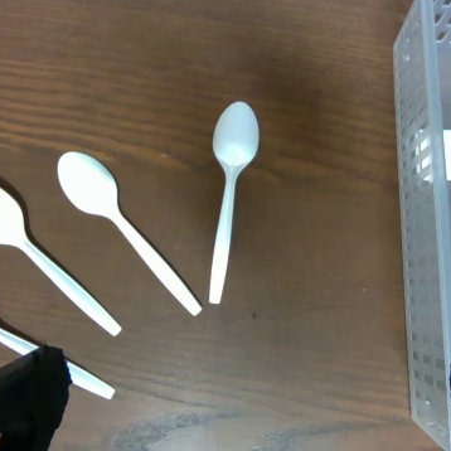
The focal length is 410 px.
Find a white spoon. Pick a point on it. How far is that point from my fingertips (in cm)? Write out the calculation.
Where the fingertips would meet: pixel (250, 369), depth: about 9.5 cm
White spoon: pixel (236, 135), depth: about 33.8 cm
Forward = object depth - fingertip depth = 33.8 - 9.5 = 24.3 cm
Right of the fingertips: about -1.4 cm
Down from the fingertips: about -10.8 cm
Distance = sqrt(forward^2 + right^2 + down^2) = sqrt(24.3^2 + (-1.4)^2 + (-10.8)^2) = 26.6 cm
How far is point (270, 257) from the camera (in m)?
0.325
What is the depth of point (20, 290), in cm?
31.0
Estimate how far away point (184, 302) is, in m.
0.313
